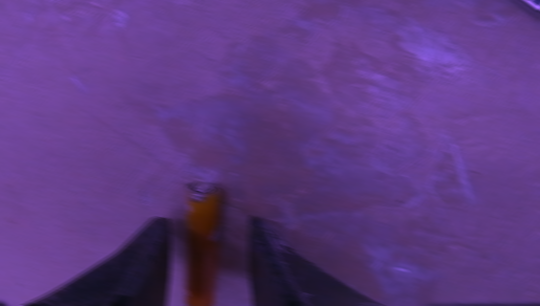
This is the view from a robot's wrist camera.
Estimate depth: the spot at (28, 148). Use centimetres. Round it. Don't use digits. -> fifteen centimetres
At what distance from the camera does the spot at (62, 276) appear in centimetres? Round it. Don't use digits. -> sixteen centimetres
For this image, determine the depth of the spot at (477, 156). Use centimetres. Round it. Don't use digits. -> fourteen centimetres
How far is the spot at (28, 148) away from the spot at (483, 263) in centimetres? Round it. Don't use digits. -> sixteen centimetres
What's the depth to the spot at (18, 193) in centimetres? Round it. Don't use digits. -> fifteen centimetres
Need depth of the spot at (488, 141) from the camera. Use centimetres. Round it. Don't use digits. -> fourteen centimetres
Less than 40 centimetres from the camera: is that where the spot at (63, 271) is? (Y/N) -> Y
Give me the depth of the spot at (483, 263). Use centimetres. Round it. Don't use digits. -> fifteen centimetres
